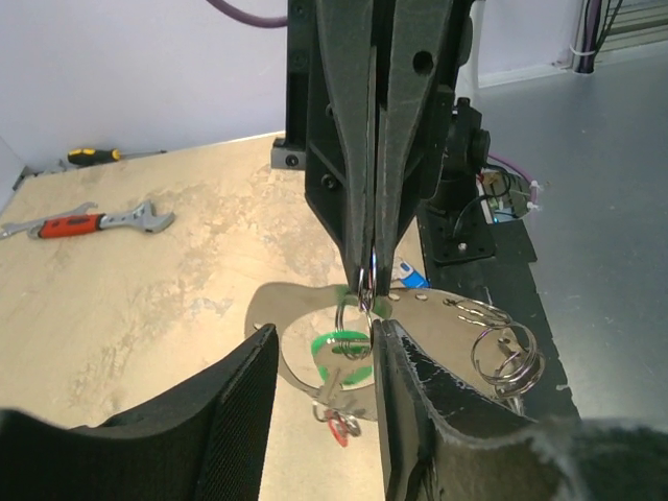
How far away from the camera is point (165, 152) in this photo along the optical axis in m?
0.812

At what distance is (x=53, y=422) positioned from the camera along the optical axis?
0.498 m

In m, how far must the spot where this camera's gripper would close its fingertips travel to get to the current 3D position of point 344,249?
0.027

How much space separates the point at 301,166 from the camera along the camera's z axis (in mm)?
213

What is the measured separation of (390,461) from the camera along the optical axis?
11.2 cm

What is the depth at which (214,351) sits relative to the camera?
1.681ft

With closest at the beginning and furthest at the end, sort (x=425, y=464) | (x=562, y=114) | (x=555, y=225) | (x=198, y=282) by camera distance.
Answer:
(x=425, y=464)
(x=555, y=225)
(x=198, y=282)
(x=562, y=114)

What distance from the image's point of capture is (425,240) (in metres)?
0.542

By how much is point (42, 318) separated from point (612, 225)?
721mm

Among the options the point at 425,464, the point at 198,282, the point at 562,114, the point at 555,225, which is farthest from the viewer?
the point at 562,114

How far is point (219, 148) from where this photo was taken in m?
0.784

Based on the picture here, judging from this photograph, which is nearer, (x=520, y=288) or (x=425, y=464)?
(x=425, y=464)

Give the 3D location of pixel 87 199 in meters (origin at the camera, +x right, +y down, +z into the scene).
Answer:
(-0.414, -0.085, 0.769)

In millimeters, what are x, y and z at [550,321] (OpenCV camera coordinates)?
(217, 71, 436)

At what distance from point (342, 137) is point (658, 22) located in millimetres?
880

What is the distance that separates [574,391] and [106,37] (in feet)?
2.622

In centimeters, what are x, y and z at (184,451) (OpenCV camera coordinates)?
(-2.0, 2.7, 6.1)

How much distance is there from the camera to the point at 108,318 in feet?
1.908

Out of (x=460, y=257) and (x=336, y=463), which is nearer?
(x=336, y=463)

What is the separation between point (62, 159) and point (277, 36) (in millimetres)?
508

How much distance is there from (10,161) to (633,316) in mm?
1040

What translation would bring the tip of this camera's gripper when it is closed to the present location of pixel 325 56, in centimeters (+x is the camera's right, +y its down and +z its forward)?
(-0.2, -9.3, 0.8)

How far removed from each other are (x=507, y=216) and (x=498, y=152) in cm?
12.3

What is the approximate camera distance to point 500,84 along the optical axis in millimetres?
719

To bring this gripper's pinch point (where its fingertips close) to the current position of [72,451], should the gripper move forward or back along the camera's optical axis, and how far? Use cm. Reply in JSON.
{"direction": "back", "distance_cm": 10.6}

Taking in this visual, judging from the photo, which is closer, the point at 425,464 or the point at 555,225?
the point at 425,464

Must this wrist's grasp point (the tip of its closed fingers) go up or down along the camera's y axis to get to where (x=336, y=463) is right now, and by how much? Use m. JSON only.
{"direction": "down", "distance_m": 0.167}
